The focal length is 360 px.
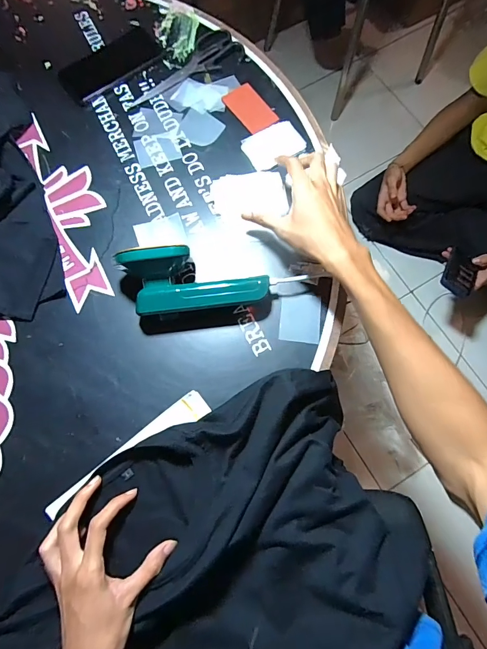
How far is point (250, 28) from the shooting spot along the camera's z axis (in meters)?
1.18

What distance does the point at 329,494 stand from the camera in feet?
1.34

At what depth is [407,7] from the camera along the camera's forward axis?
1.25 meters

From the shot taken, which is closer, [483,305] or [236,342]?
[236,342]

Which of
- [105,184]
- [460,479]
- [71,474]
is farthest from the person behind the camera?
[105,184]

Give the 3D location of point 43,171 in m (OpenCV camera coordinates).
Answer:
(-0.296, -0.226, 0.526)

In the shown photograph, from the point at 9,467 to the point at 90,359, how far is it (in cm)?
15.7

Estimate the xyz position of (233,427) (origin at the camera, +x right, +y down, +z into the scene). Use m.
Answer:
(-0.012, 0.116, 0.401)

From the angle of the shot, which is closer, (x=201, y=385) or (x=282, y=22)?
(x=201, y=385)

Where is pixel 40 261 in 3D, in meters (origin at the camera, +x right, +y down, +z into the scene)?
(-0.273, -0.085, 0.478)

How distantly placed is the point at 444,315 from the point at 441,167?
400mm

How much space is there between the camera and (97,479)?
15.70 inches

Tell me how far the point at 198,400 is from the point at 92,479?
0.470 ft

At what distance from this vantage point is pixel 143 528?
39.4 centimetres

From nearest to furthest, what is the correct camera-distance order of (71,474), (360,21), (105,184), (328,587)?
(328,587) < (71,474) < (105,184) < (360,21)

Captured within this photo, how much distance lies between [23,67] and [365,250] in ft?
2.02

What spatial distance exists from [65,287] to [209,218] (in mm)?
215

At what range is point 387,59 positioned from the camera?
1.25 meters

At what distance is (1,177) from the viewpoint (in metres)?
0.47

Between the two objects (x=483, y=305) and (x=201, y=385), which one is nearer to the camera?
(x=201, y=385)

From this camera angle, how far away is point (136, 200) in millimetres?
508

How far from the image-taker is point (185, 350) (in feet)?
1.49

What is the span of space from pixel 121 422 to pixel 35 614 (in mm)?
216
